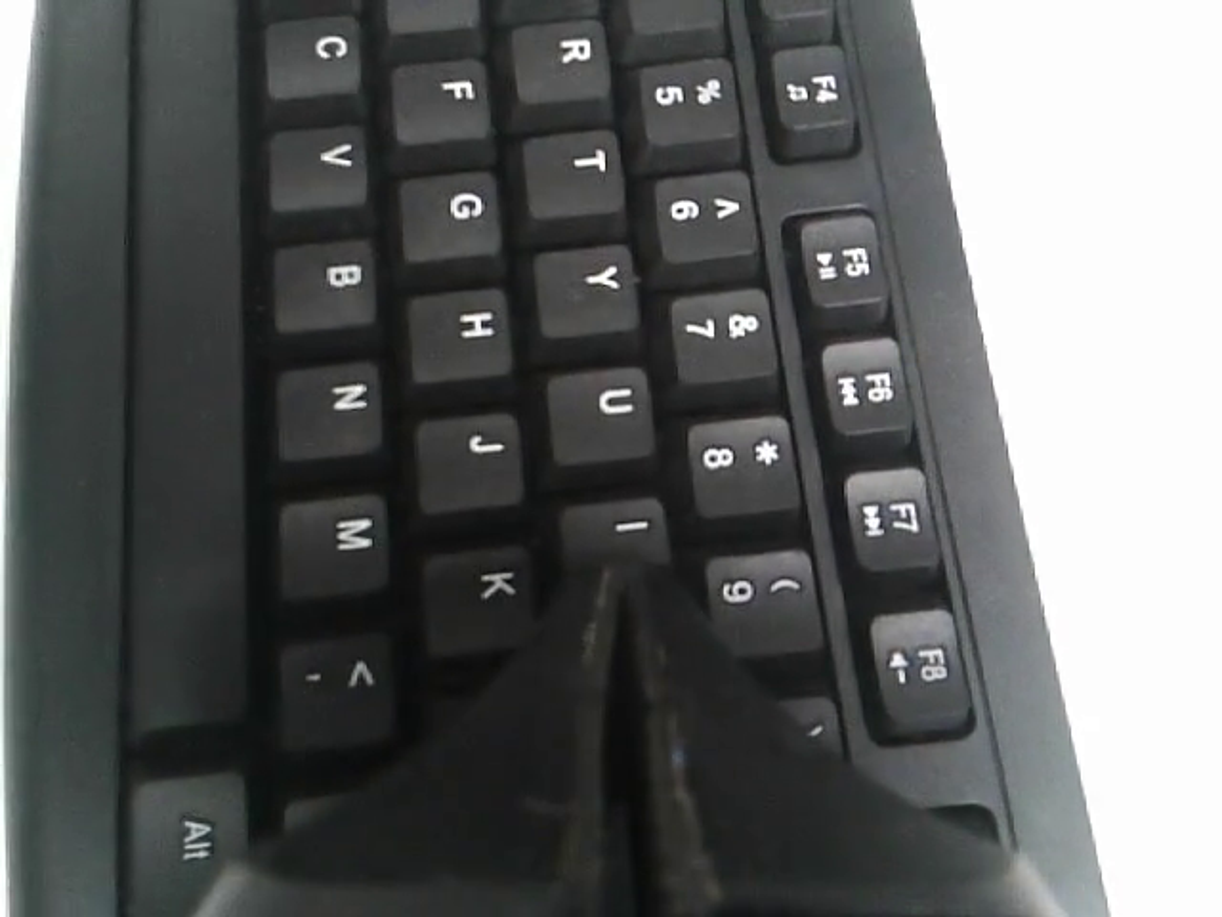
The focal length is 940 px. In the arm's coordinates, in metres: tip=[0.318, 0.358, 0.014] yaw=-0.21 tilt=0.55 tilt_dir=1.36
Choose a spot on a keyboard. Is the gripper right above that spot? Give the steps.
Keyboard: at (461, 213)
Going straight down, the gripper lands at: (620, 682)
Offset right in the picture ≈ -0.024 m
Offset up in the picture ≈ 0.066 m
Picture right, in the arm's axes = (cos(yaw), sin(yaw)) = (cos(-0.21), sin(-0.21)) = (0.978, -0.208)
Picture up, in the arm's axes = (-sin(yaw), cos(yaw)) = (0.208, 0.978)
Move = offset right × picture right + offset up × picture up = -0.024 × (0.978, -0.208) + 0.066 × (0.208, 0.978) = (-0.010, 0.070) m
Goal = tip + move = (0.318, 0.358) + (-0.010, 0.070) = (0.308, 0.428) m
Distance to move = √((-0.010)² + 0.070²) = 0.071 m
Lined up (within 0.02 m)? 0.071 ≥ 0.02, so no
